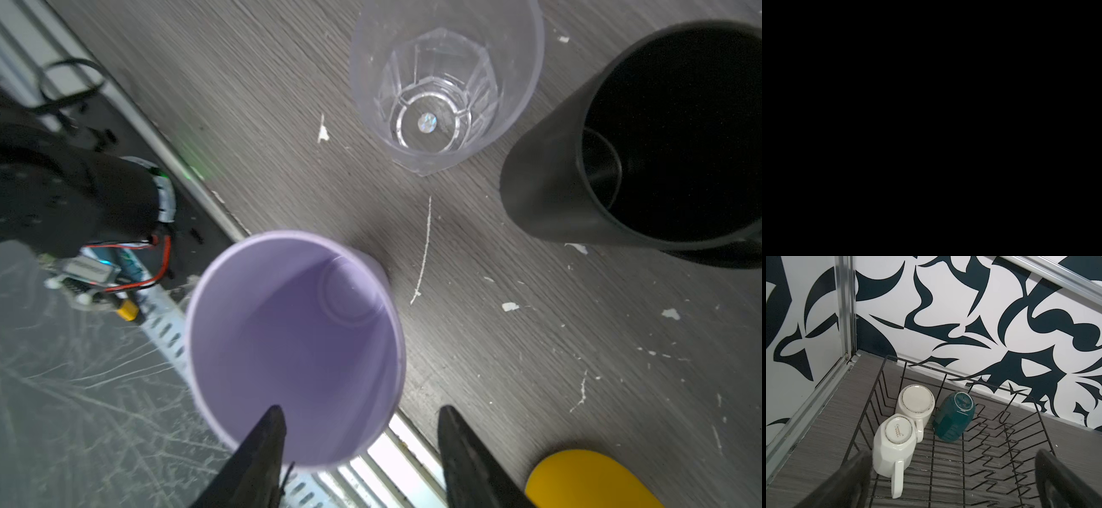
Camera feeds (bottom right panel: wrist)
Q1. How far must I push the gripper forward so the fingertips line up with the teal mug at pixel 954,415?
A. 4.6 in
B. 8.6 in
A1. B

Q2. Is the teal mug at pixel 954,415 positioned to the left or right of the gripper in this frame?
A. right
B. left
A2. A

